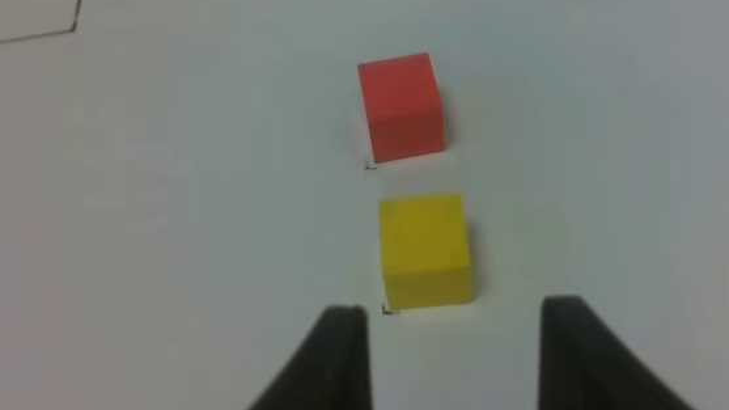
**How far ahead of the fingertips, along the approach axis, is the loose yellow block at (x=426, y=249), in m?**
~0.215 m

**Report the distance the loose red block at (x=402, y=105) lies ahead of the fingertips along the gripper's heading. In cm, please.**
~29.1 cm

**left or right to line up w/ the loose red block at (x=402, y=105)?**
left

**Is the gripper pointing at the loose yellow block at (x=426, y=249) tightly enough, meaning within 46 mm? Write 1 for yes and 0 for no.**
0

